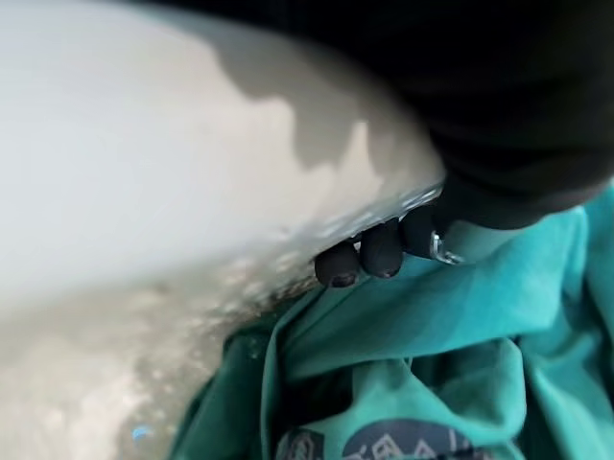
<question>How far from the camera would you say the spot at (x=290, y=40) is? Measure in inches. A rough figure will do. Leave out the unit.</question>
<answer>2</answer>
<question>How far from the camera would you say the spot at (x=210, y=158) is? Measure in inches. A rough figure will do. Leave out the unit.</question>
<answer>2</answer>
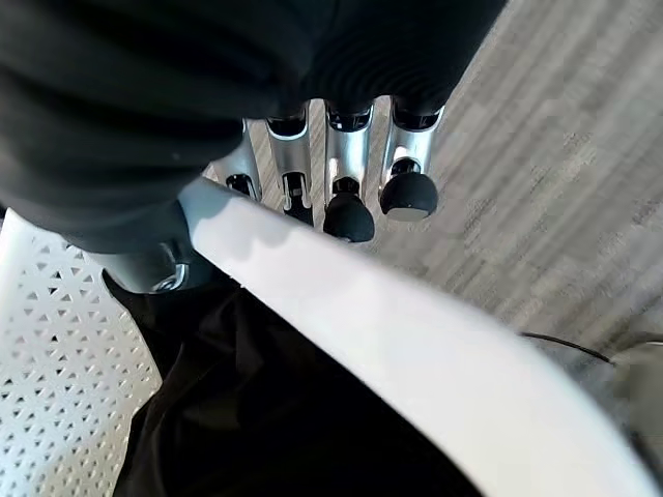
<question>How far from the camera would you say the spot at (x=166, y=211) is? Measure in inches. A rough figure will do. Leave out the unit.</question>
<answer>3</answer>
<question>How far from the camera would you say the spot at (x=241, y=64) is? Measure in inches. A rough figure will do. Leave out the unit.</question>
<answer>2</answer>
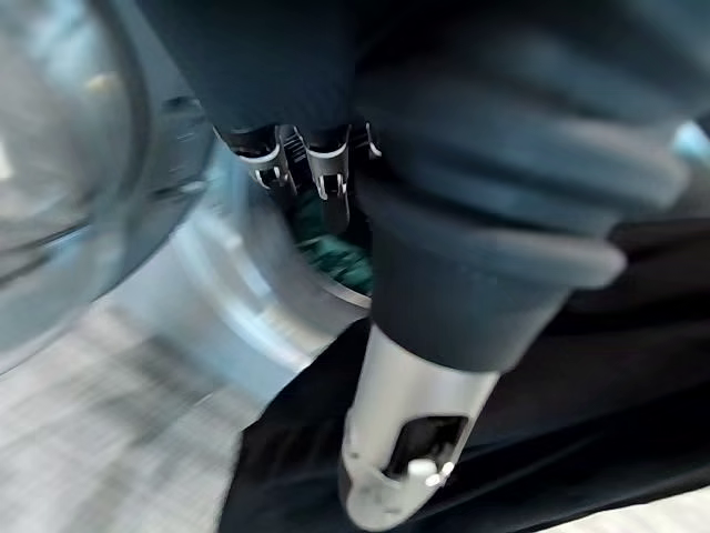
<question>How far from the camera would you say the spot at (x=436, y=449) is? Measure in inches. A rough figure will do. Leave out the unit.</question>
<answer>3</answer>
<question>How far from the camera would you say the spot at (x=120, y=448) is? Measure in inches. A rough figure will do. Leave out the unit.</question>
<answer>20</answer>
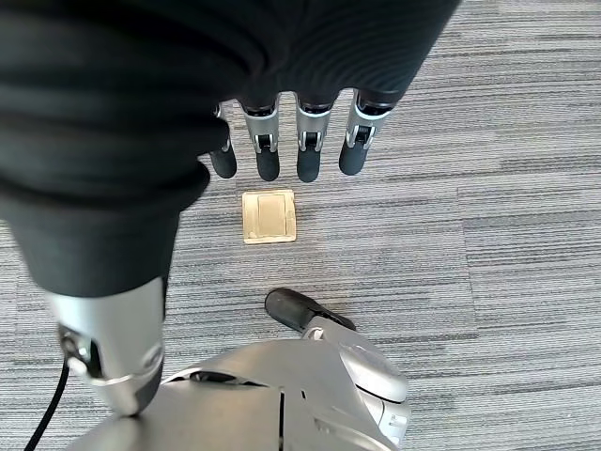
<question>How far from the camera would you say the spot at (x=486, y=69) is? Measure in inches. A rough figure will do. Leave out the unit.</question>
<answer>26</answer>
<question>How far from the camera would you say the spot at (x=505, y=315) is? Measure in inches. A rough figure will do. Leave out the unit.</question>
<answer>24</answer>
